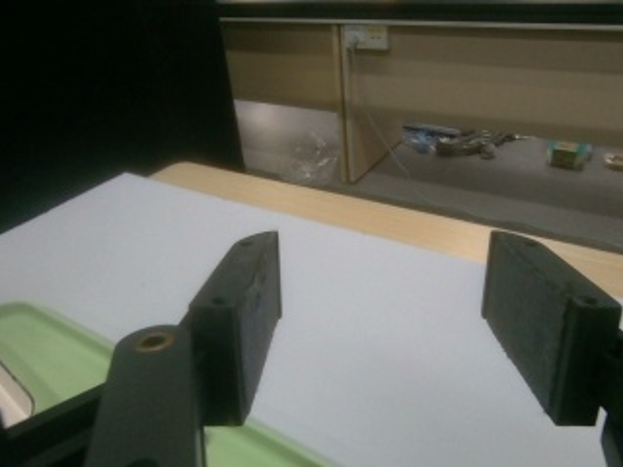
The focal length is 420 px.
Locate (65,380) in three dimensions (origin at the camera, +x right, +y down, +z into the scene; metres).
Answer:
(-0.186, 0.111, 0.334)

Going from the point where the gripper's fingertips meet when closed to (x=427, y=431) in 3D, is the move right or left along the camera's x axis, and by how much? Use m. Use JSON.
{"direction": "right", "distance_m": 0.056}

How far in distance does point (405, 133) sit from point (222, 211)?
207.5 centimetres

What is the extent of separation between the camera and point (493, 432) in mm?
255

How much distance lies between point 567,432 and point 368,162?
185.5 centimetres

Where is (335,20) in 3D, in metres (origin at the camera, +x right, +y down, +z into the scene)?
(0.095, -0.807, 1.594)

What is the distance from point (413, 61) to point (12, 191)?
1340 mm

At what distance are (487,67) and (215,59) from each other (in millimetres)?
924

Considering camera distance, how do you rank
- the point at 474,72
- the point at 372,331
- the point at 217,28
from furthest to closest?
the point at 474,72, the point at 217,28, the point at 372,331

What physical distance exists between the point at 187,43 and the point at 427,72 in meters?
0.88

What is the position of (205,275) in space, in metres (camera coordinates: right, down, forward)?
(-0.102, 0.041, 0.423)

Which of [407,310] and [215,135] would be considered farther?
[215,135]

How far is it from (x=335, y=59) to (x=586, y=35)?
893 mm

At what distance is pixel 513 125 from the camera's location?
150.4 cm

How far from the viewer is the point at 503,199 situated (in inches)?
67.99

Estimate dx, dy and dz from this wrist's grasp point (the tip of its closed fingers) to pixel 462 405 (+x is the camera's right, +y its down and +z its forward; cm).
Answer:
(8.3, 10.8, 16.2)

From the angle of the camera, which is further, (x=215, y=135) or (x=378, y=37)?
(x=378, y=37)

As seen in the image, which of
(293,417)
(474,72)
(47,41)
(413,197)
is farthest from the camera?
(413,197)

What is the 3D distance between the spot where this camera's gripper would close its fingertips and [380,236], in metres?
0.38

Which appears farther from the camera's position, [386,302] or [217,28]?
[217,28]

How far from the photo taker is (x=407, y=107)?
171.6 centimetres

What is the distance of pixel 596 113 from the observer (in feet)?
4.32

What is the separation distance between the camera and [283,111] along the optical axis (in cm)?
286.5

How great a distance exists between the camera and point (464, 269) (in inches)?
15.13

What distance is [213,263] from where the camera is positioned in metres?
0.44

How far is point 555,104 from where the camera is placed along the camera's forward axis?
4.510 feet

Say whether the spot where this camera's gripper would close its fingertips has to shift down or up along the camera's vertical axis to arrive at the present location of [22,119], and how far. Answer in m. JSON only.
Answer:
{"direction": "up", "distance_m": 0.240}
